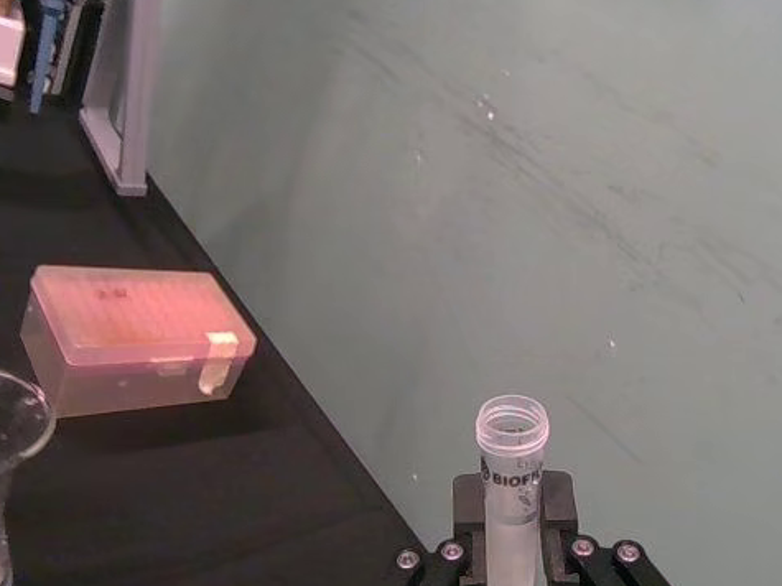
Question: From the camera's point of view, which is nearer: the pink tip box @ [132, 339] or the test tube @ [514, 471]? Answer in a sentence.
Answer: The test tube is closer to the camera.

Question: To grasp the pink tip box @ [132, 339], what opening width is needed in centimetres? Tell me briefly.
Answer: About 9.2 centimeters, judging by the image.

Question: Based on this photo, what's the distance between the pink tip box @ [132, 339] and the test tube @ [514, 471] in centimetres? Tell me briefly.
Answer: Roughly 32.2 centimeters in a straight line.

